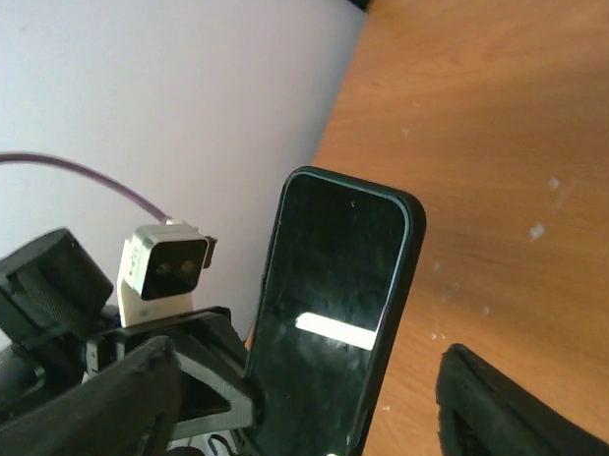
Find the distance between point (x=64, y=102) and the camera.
558mm
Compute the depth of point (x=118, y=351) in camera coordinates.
222mm
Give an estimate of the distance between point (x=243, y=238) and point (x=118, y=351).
491mm
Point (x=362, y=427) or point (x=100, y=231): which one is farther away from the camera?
point (x=100, y=231)
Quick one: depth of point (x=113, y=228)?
615mm
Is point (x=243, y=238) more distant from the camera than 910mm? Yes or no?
no
